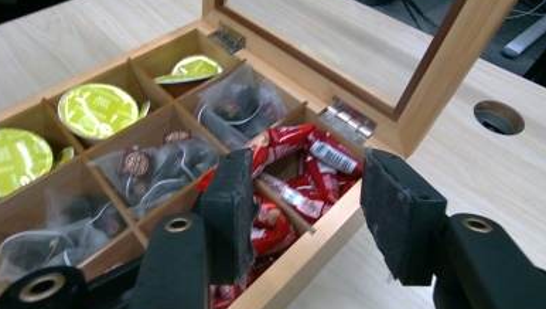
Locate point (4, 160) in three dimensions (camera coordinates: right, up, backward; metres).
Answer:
(-0.181, -0.004, -0.211)

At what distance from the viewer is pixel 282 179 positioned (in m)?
0.234

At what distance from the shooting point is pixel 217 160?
0.198 m

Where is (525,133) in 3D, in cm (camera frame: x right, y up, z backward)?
(25.6, 2.1, -30.3)

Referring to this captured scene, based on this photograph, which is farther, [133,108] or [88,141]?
[133,108]

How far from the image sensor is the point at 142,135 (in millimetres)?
222

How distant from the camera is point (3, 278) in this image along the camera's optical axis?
0.166 meters

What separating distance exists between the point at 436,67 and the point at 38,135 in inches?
11.19

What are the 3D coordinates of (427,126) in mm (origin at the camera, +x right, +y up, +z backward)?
(94, 17, -184)

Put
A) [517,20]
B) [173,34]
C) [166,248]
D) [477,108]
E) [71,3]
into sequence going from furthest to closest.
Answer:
[517,20]
[71,3]
[477,108]
[173,34]
[166,248]

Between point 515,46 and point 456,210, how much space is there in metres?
1.548

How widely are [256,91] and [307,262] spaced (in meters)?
0.139

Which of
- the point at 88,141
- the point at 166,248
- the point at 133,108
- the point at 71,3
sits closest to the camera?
the point at 166,248

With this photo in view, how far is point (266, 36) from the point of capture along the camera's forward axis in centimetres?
25.0

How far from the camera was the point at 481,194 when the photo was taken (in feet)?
0.864

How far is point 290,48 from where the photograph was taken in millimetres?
238

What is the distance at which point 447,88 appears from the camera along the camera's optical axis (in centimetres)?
16.5

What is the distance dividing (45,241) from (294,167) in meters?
0.165

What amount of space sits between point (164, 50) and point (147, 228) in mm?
170

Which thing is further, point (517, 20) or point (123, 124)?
point (517, 20)

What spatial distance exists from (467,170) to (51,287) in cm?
31.2

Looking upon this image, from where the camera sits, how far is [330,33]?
1.221 feet

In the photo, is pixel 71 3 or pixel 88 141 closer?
pixel 88 141
